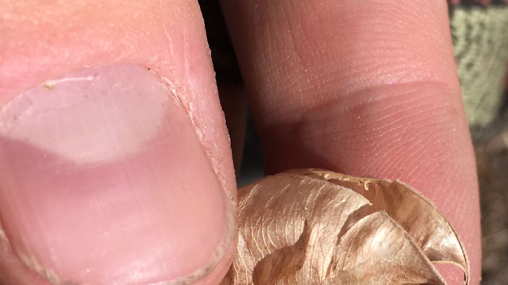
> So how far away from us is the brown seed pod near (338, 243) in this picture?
2.5 in or so.
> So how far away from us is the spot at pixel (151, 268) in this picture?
2.4 in or so.
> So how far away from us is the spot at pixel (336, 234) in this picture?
2.5 in or so.
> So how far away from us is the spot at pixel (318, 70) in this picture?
3.3 in or so.
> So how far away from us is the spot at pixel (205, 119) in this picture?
2.6 in or so.
